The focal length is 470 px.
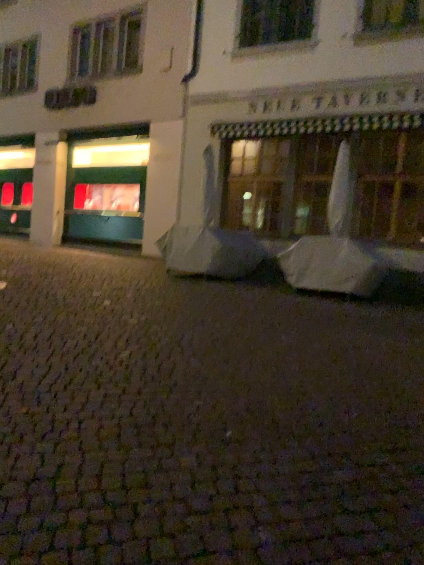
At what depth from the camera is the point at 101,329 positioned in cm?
441

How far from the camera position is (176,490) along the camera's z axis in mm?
2148

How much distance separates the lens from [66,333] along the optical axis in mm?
4289

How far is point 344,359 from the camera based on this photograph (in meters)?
3.91

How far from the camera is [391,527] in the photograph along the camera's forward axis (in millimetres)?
1923

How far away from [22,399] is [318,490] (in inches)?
71.9

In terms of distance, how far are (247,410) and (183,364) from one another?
29.8 inches

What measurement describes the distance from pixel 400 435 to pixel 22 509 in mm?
2063

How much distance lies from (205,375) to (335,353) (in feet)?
4.08

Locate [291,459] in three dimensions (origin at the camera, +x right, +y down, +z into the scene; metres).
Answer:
(0.42, 0.97, 2.49)

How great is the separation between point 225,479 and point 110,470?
0.55m

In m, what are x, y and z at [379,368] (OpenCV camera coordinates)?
(1.37, 0.75, 3.81)

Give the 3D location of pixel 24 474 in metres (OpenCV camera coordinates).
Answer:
(-0.85, 0.90, 2.14)

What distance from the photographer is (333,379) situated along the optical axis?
11.7 ft

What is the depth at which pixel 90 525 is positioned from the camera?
1821 millimetres

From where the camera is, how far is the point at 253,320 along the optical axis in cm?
462

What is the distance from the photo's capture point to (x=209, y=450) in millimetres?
2521
